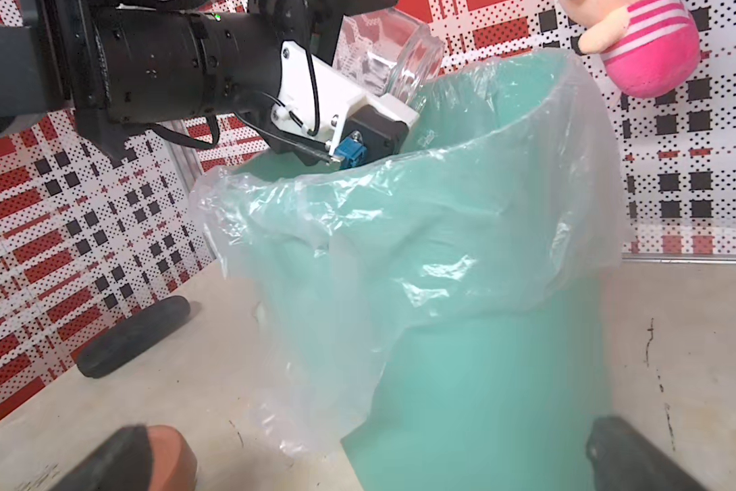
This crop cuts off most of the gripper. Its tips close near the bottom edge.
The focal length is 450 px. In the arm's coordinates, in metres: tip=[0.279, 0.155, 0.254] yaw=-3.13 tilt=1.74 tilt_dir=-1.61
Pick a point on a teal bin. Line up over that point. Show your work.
Teal bin: at (422, 264)
Spot straight below the gripper: below the picture
Offset right in the picture ≈ 0.021 m
Offset up in the picture ≈ 0.115 m
Picture right, in the arm's axes = (cos(yaw), sin(yaw)) = (cos(-3.13), sin(-3.13)) = (-1.000, -0.012)
Picture up, in the arm's axes = (-sin(yaw), cos(yaw)) = (0.012, -1.000)
Move = offset right × picture right + offset up × picture up = 0.021 × (-1.000, -0.012) + 0.115 × (0.012, -1.000) = (-0.020, -0.115) m
New position = tip + move = (0.279, 0.155) + (-0.020, -0.115) = (0.259, 0.040) m
Distance to move = √((-0.020)² + (-0.115)²) = 0.117 m
Lined up already (within 0.02 m)? 0.117 ≥ 0.02, so no
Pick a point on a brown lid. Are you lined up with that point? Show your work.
Brown lid: at (174, 458)
Spot straight below the gripper: below the picture
Offset right in the picture ≈ -0.163 m
Offset up in the picture ≈ 0.163 m
Picture right, in the arm's axes = (cos(yaw), sin(yaw)) = (cos(-3.13), sin(-3.13)) = (-1.000, -0.012)
Picture up, in the arm's axes = (-sin(yaw), cos(yaw)) = (0.012, -1.000)
Move = offset right × picture right + offset up × picture up = -0.163 × (-1.000, -0.012) + 0.163 × (0.012, -1.000) = (0.165, -0.161) m
New position = tip + move = (0.279, 0.155) + (0.165, -0.161) = (0.444, -0.006) m
Distance to move = √(0.165² + (-0.161)²) = 0.231 m
Lined up (within 0.02 m)? 0.231 ≥ 0.02, so no
